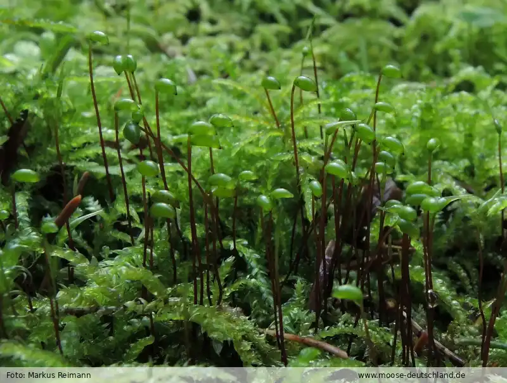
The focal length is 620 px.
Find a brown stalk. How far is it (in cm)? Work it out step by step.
Pixel: (99, 125)
Endpoints: (88, 46), (111, 200)
Size in pixels = √((111 - 88)² + (200 - 46)²) = 156 px
Real size ≈ 1.9 cm
Depth = focal length · real size / size in pixels = 620 · 1.9 / 156 = 7.6 cm
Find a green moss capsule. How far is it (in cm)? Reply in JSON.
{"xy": [348, 293], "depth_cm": 5.1}
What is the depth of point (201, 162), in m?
0.08
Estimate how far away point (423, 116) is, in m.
0.09
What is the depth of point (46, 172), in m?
0.08
